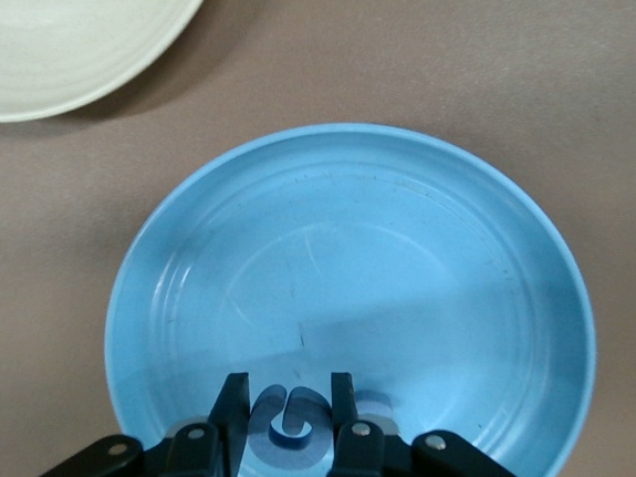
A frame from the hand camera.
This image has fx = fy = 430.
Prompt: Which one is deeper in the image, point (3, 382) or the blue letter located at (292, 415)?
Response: Probably point (3, 382).

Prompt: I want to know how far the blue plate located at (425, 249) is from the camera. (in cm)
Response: Looks like 18.3cm.

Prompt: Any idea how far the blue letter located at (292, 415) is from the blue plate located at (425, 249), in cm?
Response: That's roughly 8.7cm.

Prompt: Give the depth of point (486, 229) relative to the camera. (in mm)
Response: About 176mm from the camera.

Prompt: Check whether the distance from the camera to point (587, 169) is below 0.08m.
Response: no

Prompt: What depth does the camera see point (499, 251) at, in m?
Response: It's roughly 0.178m from the lens.

